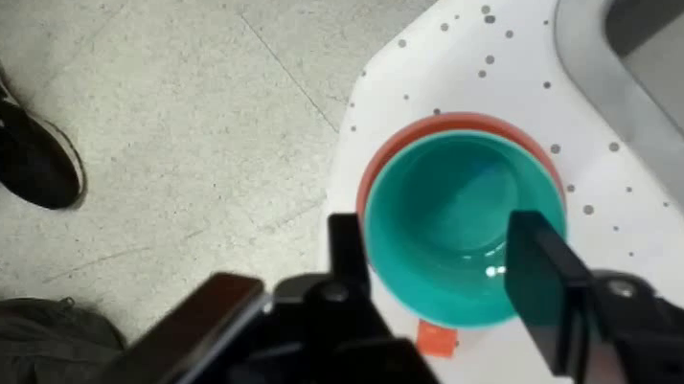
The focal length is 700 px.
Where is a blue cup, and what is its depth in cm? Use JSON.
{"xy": [464, 178], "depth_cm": 21.6}
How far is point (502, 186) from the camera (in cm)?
21.5
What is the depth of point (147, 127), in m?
0.836
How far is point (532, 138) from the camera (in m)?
0.229
